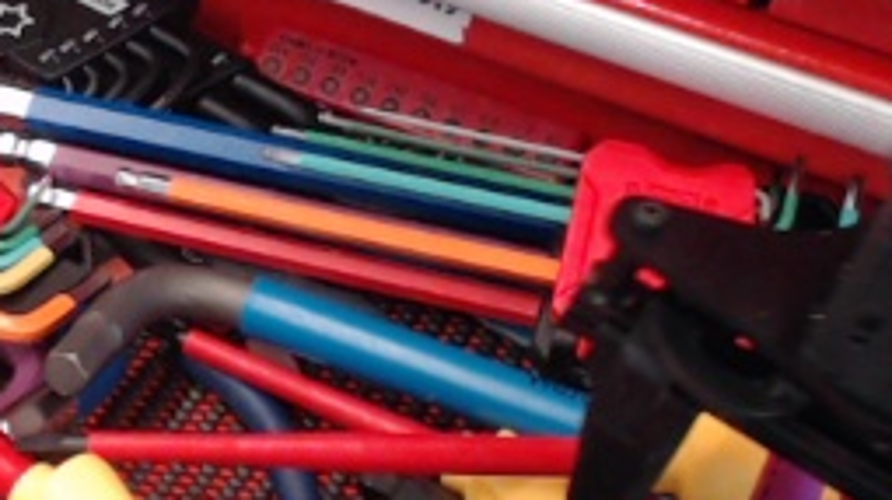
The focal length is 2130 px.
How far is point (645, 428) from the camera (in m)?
0.36
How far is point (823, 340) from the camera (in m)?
0.34
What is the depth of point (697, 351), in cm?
35.7
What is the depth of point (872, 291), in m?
0.33
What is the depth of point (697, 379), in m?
0.36
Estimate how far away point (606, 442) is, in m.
0.37
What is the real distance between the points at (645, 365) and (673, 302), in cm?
1.2
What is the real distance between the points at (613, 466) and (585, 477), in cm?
0.8
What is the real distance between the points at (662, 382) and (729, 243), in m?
0.03
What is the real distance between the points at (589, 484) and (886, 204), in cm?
7.1
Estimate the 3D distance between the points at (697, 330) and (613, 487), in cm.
3.7
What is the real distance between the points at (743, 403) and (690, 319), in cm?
1.8
